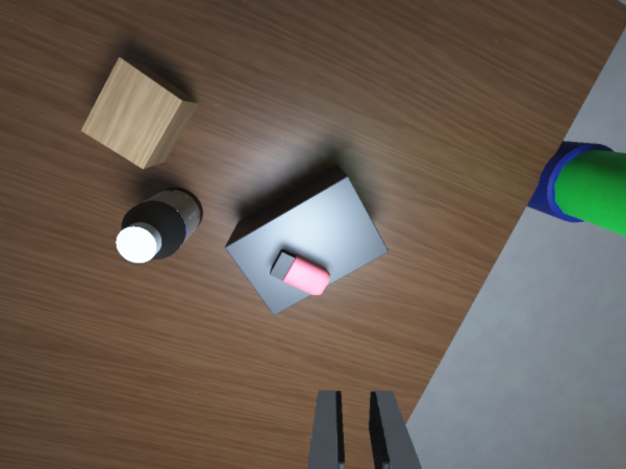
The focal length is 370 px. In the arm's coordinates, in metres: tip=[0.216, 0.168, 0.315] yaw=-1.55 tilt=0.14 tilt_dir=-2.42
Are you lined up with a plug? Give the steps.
Plug: pixel (300, 272)
Spot straight below the gripper: (316, 228)
Error right in the image ≈ -0.015 m
Error up in the image ≈ -0.035 m
Image right, in the arm's axes = (cos(yaw), sin(yaw)) = (cos(-1.55), sin(-1.55)) = (0.021, -1.000)
Image up, in the arm's axes = (-sin(yaw), cos(yaw)) = (1.000, 0.021)
Move = error right * image right + error up * image up = -0.015 * (0.021, -1.000) + (-0.035) * (1.000, 0.021) = (-0.035, 0.014) m
New position = tip + move = (0.216, 0.168) + (-0.035, 0.014) = (0.181, 0.182) m
Length of the move = sqrt((-0.035)^2 + 0.014^2) = 0.038 m
Lined up (within 0.02 m)? 0.038 >= 0.02, so no
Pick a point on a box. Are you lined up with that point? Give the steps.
Box: pixel (308, 231)
Spot straight below the gripper: (316, 228)
Error right in the image ≈ -0.006 m
Error up in the image ≈ -0.004 m
Image right, in the arm's axes = (cos(yaw), sin(yaw)) = (cos(-1.55), sin(-1.55)) = (0.021, -1.000)
Image up, in the arm's axes = (-sin(yaw), cos(yaw)) = (1.000, 0.021)
Move = error right * image right + error up * image up = -0.006 * (0.021, -1.000) + (-0.004) * (1.000, 0.021) = (-0.004, 0.006) m
New position = tip + move = (0.216, 0.168) + (-0.004, 0.006) = (0.212, 0.174) m
Length of the move = sqrt((-0.004)^2 + 0.006^2) = 0.007 m
Lined up (within 0.02 m)? 0.007 < 0.02, so yes
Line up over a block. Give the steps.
Block: pixel (139, 114)
Spot straight below the gripper: (316, 228)
Error right in the image ≈ -0.149 m
Error up in the image ≈ 0.093 m
Image right, in the arm's axes = (cos(yaw), sin(yaw)) = (cos(-1.55), sin(-1.55)) = (0.021, -1.000)
Image up, in the arm's axes = (-sin(yaw), cos(yaw)) = (1.000, 0.021)
Move = error right * image right + error up * image up = -0.149 * (0.021, -1.000) + 0.093 * (1.000, 0.021) = (0.090, 0.151) m
New position = tip + move = (0.216, 0.168) + (0.090, 0.151) = (0.306, 0.319) m
Length of the move = sqrt(0.090^2 + 0.151^2) = 0.176 m
Lined up already (within 0.02 m)? 0.176 >= 0.02, so no
